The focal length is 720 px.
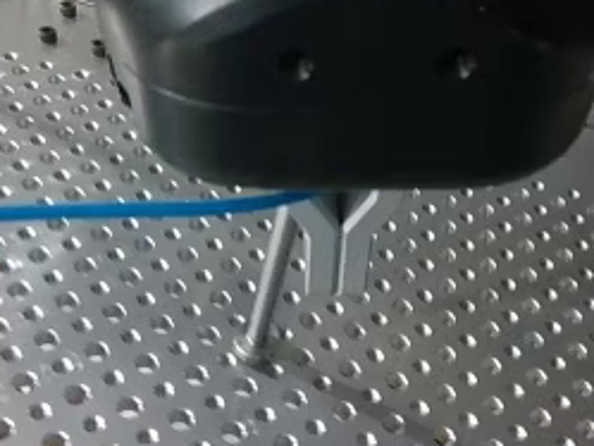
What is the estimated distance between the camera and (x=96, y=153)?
35.8 cm

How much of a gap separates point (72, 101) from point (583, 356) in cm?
28.1

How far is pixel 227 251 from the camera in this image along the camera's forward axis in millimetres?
327

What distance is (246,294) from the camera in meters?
0.312

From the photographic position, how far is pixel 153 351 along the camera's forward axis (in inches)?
11.18

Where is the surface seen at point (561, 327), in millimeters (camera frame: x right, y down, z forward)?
(120, 48, 332)

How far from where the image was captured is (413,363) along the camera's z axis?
1.001 ft

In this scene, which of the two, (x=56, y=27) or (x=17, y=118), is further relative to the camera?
(x=56, y=27)

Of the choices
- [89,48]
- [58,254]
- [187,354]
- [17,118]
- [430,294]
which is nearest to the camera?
[187,354]

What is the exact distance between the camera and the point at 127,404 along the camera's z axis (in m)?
0.269

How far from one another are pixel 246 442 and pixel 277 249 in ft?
0.243

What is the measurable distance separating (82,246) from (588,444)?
224 millimetres

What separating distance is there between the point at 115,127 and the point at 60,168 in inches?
1.62

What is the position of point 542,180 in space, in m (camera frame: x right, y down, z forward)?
(0.137, -0.024, 0.410)

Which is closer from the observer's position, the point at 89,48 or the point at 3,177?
the point at 3,177

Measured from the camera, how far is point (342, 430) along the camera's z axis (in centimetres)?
27.4

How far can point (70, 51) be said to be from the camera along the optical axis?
0.414 metres
